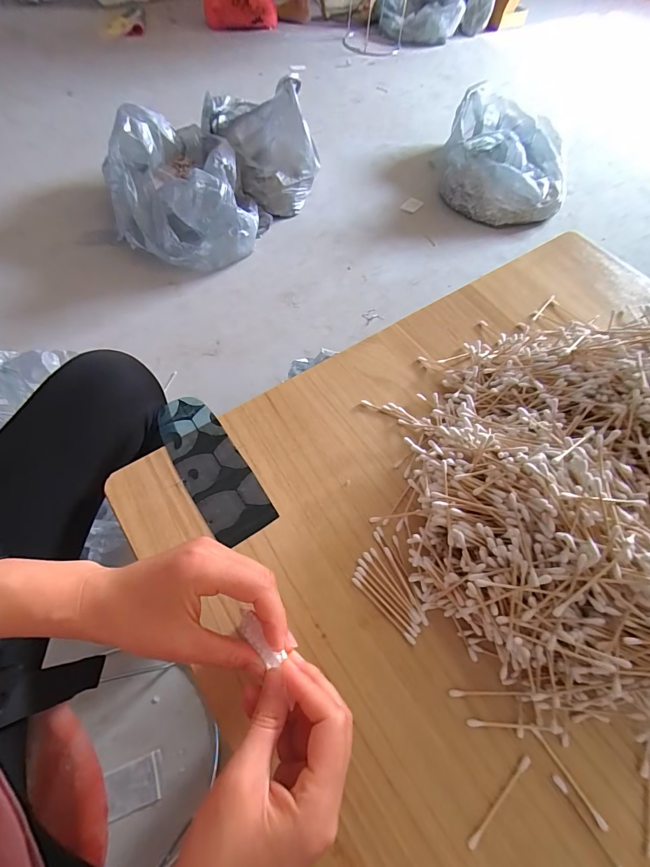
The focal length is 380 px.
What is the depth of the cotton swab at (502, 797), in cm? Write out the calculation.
Edge pixels: (529, 756), (468, 849)
True size ≈ 7.9 cm
Size in the image = √((529 − 468)² + (849 − 756)²) = 111 px
Depth = focal length × true size / size in the image = 380 × 7.9 / 111 = 27.0 cm
